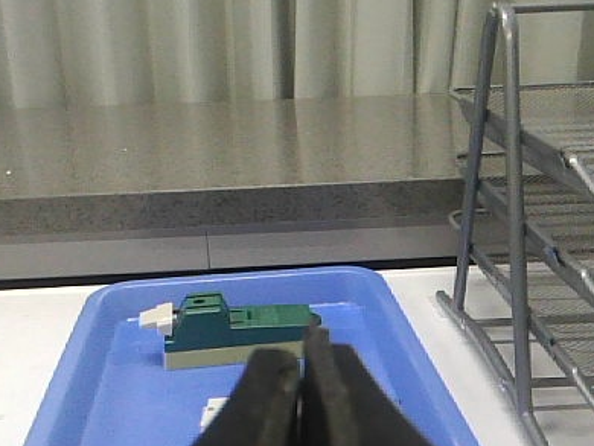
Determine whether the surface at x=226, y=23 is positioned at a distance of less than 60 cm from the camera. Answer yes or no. No
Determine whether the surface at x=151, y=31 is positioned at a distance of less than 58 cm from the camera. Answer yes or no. No
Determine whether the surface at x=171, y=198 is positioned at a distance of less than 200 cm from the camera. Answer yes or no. Yes
